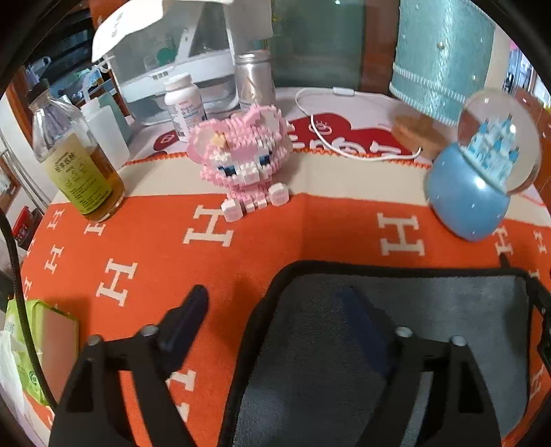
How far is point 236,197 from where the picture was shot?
0.184 m

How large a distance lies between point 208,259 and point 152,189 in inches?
5.16

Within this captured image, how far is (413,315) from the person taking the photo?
122 millimetres

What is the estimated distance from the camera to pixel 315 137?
255 mm

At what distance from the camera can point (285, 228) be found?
0.178 meters

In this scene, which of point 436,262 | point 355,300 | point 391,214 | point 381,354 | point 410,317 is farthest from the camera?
point 391,214

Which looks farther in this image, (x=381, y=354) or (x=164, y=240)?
(x=164, y=240)

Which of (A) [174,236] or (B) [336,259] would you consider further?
(A) [174,236]

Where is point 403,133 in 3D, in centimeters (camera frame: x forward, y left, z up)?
(23.8, -18.5, 14.3)

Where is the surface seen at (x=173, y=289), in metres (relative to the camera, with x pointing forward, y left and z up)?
(0.154, 0.082, -0.045)

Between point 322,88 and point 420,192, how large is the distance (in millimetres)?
316

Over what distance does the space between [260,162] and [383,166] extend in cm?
15.4

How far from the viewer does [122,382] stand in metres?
0.108

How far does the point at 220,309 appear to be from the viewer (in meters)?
0.145

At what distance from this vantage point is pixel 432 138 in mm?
221

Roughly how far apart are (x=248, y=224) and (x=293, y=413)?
0.503 ft

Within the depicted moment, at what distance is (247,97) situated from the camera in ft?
0.782

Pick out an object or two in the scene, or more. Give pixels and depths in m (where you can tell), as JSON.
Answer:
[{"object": "glass bottle", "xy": [76, 162]}, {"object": "blue snow globe", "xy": [479, 179]}, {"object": "orange h-patterned cloth", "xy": [155, 248], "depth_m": 0.177}, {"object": "pink brick cat", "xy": [245, 162], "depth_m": 0.151}, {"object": "grey towel", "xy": [448, 309], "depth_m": 0.117}]
